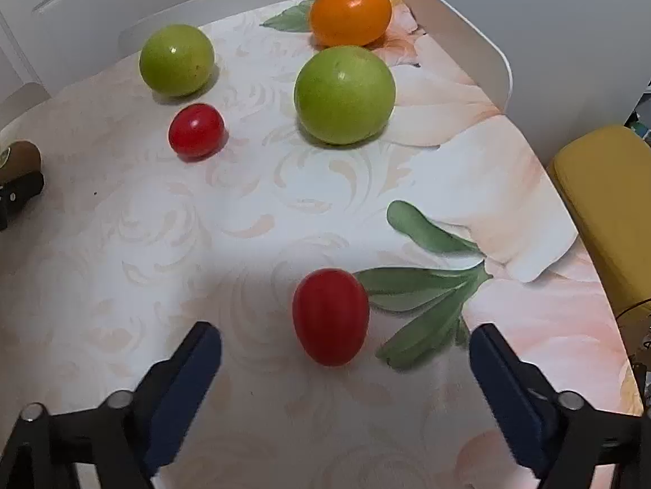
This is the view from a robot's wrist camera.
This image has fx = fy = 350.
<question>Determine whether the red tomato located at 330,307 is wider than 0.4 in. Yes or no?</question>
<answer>Yes.</answer>
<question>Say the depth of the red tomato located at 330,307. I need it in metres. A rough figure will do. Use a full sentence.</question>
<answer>From the viewpoint of this photo, the red tomato located at 330,307 is 0.11 m away.</answer>
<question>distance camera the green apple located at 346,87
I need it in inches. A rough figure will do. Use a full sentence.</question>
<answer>Looking through the camera, the green apple located at 346,87 is about 6 in away.</answer>
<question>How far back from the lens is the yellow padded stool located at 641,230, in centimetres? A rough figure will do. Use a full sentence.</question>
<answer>The distance between the lens and the yellow padded stool located at 641,230 is 48 cm.</answer>
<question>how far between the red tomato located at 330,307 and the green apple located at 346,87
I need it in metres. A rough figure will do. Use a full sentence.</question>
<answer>distance from the red tomato located at 330,307 to the green apple located at 346,87 is roughly 0.10 m</answer>
